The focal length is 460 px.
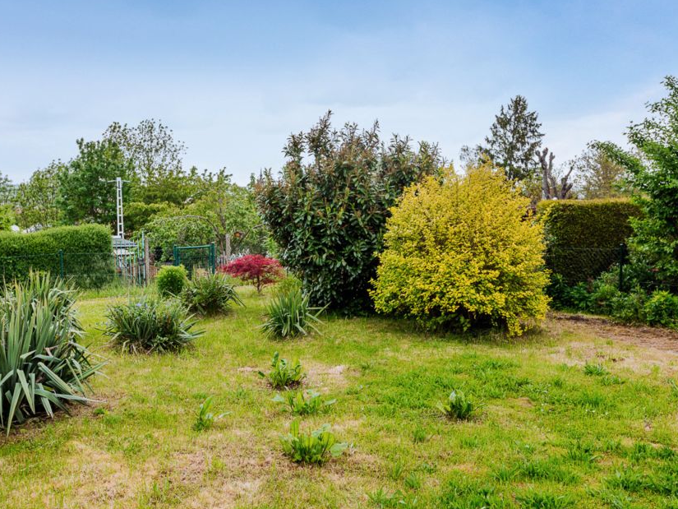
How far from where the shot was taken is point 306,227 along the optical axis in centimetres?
821

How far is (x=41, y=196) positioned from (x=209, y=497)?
34.7 m

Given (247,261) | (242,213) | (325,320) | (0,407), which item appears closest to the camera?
(0,407)

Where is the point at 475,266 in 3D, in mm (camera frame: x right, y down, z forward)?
(1921, 173, 6597)

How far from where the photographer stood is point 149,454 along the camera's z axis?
3.24 metres

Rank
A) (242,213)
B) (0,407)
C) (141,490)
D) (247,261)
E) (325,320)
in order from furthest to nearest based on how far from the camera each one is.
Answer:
(242,213) → (247,261) → (325,320) → (0,407) → (141,490)

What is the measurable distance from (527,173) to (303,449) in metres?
34.5

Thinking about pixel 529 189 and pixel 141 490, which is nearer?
pixel 141 490

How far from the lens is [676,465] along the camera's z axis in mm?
3067

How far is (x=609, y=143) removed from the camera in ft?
28.2

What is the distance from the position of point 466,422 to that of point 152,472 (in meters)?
2.42

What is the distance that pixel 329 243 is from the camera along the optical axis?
8.06 meters

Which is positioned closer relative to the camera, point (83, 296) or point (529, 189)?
point (83, 296)

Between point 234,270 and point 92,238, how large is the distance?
21.2ft

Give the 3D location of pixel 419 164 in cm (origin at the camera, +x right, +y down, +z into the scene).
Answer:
(150, -170, 870)

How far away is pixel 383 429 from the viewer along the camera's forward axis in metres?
3.70

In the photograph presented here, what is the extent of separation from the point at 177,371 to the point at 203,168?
27260 millimetres

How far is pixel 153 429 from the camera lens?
370cm

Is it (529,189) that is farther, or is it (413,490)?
(529,189)

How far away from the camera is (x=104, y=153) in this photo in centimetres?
3033

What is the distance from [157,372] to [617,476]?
4.48 metres

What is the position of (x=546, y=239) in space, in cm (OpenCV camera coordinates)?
(458, -33, 1038)

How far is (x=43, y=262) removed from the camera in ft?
43.8
